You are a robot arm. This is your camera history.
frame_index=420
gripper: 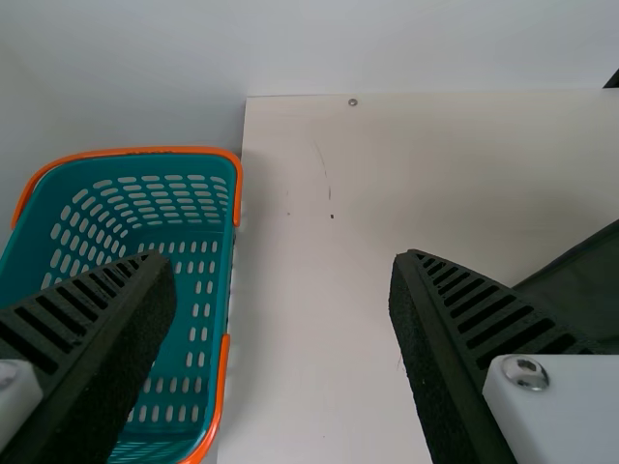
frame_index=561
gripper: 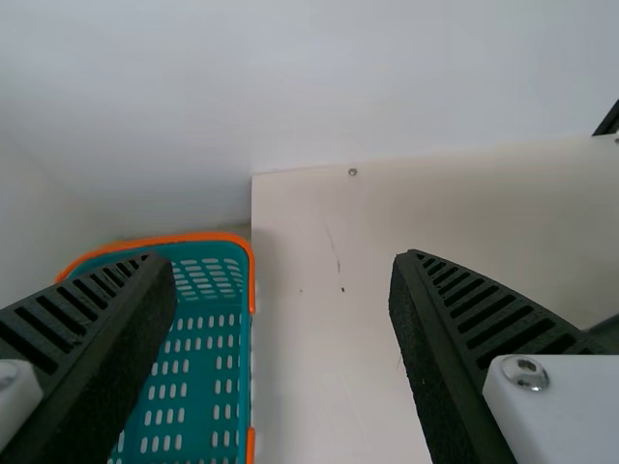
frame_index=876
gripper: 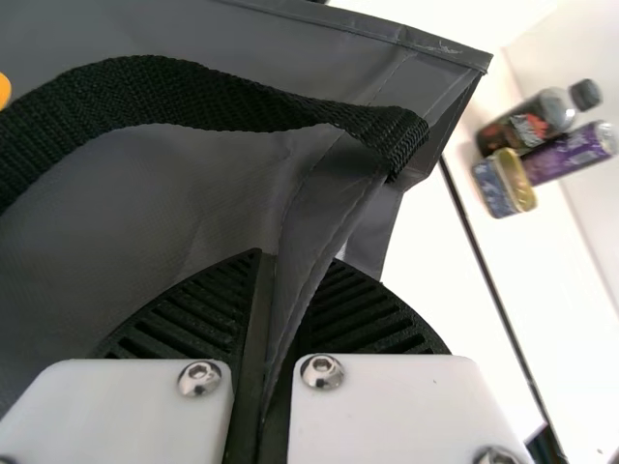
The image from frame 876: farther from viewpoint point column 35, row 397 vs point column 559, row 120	Point column 559, row 120
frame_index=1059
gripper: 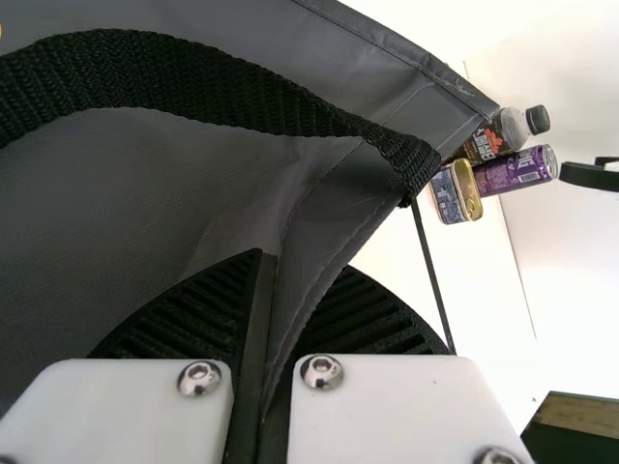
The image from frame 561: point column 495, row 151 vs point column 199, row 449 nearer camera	Point column 199, row 449
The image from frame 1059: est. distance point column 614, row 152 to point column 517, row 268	0.253 meters
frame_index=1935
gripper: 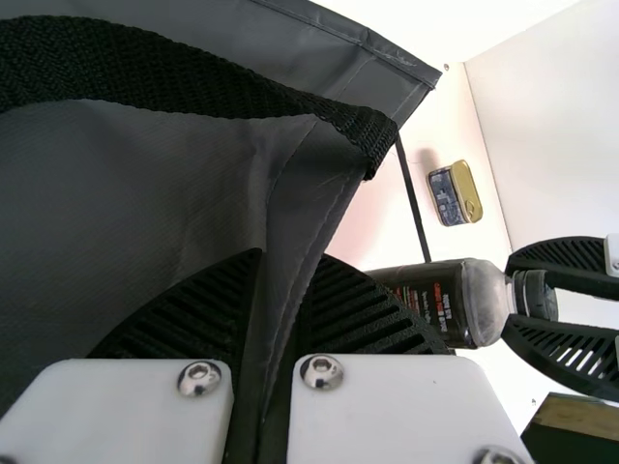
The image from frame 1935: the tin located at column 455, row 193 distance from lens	0.550 meters
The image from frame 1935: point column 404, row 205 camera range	0.530 meters
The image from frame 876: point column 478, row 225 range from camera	0.534 meters
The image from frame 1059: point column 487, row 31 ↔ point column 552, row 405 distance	2.344 meters
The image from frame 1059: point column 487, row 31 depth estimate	0.647 meters
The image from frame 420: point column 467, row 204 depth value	0.500 meters
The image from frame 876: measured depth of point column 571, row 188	0.667 meters
